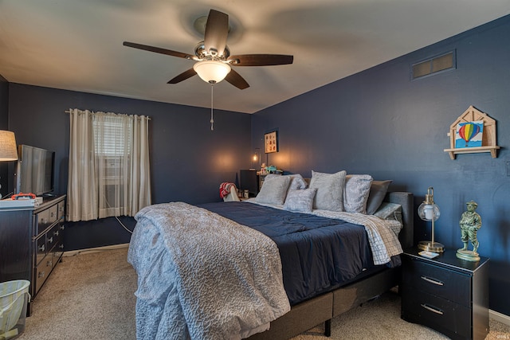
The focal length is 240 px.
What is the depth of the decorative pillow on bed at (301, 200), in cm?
280.9
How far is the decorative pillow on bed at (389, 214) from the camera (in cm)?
243.2
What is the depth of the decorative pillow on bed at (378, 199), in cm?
256.6
